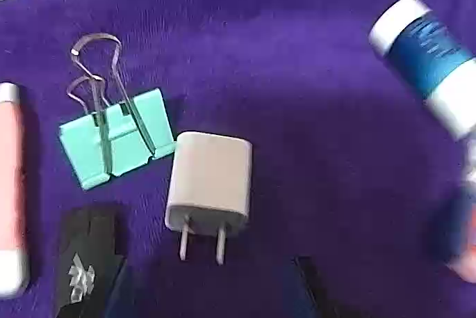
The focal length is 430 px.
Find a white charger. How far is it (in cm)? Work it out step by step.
Pixel: (210, 176)
Opposite edges: (168, 193), (248, 203)
Apparent size = sqrt((248 - 168)**2 + (203 - 193)**2) = 81 px
True size ~ 2.6 cm
Depth = focal length * true size / apparent size = 430 * 2.6 / 81 = 13.8 cm
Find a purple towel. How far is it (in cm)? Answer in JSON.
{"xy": [260, 53], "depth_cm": 20.7}
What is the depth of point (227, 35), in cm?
20.7
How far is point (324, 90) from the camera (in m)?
0.20
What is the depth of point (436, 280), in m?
0.16
